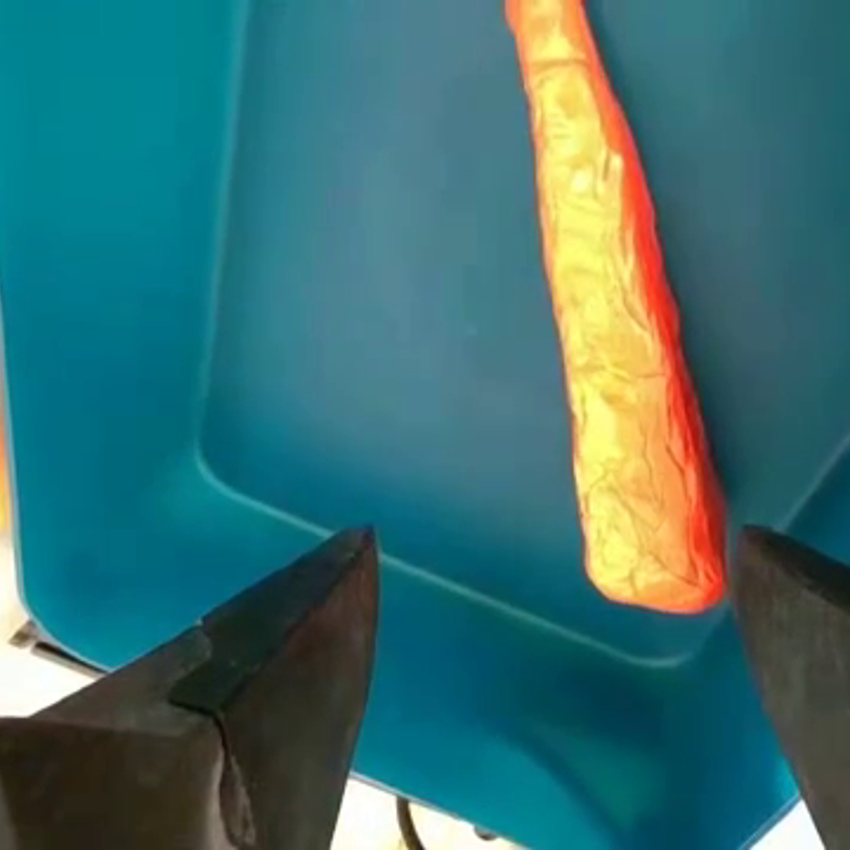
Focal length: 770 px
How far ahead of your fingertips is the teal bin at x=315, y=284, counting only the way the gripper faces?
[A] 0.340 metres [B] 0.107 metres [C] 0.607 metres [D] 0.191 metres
[B] 0.107 metres

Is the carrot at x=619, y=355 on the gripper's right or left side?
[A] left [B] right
[B] right

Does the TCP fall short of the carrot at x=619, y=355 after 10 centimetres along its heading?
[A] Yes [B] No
[B] No

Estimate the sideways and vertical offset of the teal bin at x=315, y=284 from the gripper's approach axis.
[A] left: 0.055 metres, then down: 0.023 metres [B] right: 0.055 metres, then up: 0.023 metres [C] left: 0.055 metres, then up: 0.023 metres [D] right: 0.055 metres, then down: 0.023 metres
[C] left: 0.055 metres, then up: 0.023 metres

